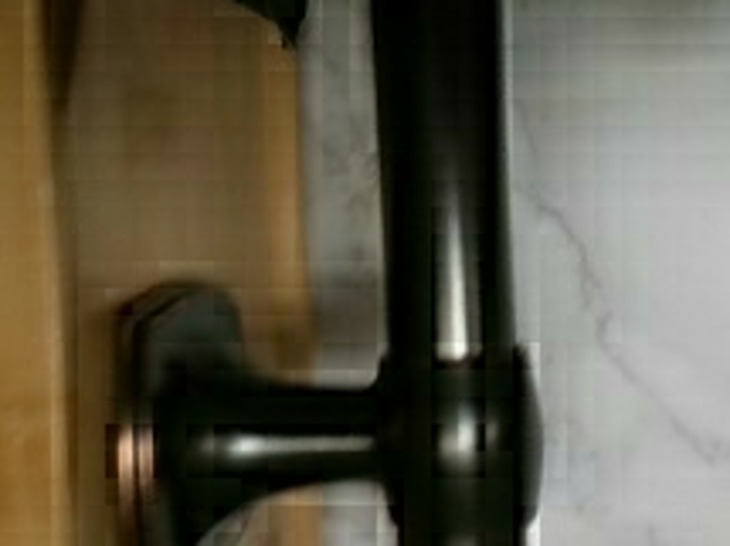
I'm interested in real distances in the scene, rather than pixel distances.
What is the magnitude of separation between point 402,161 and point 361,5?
3.95 inches

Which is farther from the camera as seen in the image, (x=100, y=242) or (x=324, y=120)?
(x=324, y=120)

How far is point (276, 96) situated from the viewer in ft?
0.796

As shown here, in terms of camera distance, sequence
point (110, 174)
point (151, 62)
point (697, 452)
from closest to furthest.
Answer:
1. point (110, 174)
2. point (151, 62)
3. point (697, 452)

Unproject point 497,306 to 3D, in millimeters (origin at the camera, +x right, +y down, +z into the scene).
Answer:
(21, 5, 167)

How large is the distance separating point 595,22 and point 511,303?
102mm

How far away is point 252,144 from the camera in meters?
0.228

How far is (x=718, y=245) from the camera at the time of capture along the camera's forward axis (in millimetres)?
243

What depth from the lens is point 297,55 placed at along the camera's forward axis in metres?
0.259

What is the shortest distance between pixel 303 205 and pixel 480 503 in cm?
11.3

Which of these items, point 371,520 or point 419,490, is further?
point 371,520

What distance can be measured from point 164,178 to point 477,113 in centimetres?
5.5

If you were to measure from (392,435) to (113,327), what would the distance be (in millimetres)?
47

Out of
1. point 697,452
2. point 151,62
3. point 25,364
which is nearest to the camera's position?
point 25,364

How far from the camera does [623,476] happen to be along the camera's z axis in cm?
25.2

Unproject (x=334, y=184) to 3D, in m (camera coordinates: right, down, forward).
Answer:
(-0.008, -0.022, 0.260)

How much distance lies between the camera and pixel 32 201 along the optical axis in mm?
136

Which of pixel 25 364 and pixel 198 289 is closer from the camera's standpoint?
pixel 25 364

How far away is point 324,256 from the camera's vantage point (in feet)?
0.859

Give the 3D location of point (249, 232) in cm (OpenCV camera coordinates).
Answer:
(-2.5, -0.9, 22.2)

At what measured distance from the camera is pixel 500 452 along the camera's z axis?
0.165 m

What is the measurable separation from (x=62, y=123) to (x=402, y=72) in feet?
0.179

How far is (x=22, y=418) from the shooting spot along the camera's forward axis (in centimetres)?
13.8
